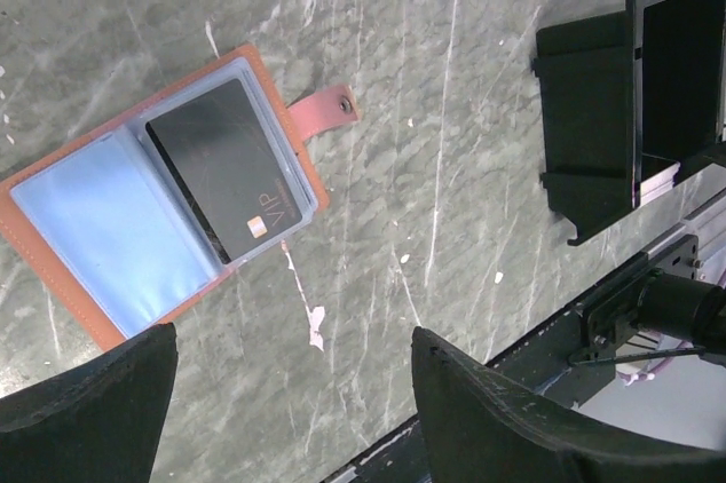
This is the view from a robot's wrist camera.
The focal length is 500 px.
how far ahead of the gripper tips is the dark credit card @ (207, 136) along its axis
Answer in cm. 13.5 cm in the pointing direction.
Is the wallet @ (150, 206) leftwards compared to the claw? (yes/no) Yes
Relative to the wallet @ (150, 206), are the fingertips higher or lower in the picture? In the picture, the fingertips appear lower than the wallet @ (150, 206).
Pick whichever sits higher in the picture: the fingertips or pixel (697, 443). The fingertips are higher in the picture.
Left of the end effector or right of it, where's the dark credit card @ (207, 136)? Hmm, left.
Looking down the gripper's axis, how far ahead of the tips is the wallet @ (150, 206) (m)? Around 0.107 m forward.
